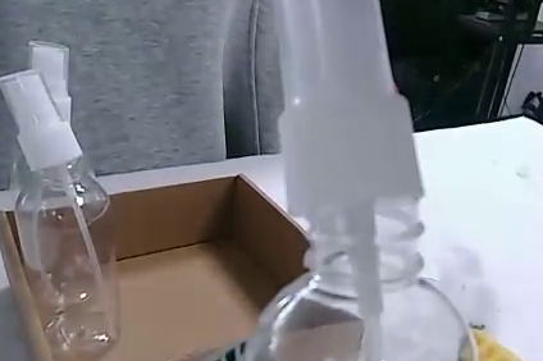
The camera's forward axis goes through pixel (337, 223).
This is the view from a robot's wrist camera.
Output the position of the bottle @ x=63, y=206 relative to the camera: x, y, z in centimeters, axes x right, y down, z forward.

(-12.8, -0.8, 26.9)

